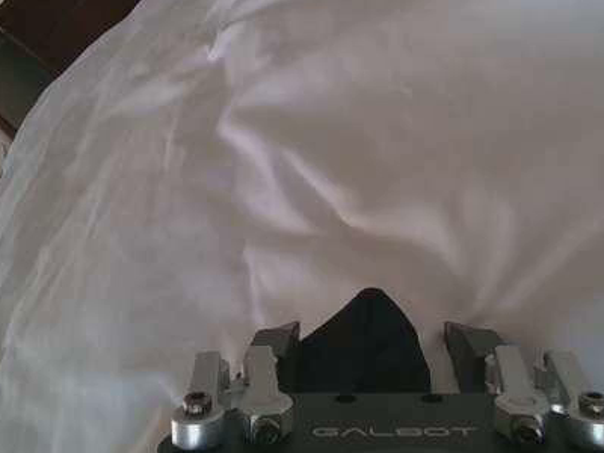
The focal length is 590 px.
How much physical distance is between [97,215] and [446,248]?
417 millimetres

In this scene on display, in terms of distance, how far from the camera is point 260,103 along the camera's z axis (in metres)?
0.441

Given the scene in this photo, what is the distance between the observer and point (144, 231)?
46.1 centimetres

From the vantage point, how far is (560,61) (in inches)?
9.65

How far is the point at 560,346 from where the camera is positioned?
0.556 feet

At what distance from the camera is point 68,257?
1.818ft

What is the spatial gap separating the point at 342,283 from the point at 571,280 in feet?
0.397

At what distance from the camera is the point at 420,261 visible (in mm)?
245

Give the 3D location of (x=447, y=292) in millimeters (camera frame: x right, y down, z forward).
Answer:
(56, 25, 223)

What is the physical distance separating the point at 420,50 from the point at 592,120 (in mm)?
137

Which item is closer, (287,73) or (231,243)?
(231,243)

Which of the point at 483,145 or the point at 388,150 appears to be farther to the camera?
the point at 388,150

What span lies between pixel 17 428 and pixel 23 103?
2779 millimetres

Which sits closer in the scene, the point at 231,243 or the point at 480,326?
the point at 480,326

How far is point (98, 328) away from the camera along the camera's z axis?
1.397ft

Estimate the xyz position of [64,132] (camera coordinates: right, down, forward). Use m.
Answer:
(-0.370, -0.148, 0.946)

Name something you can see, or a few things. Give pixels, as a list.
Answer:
- black cloth [367, 366]

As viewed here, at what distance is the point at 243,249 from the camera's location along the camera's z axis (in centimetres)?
36.6
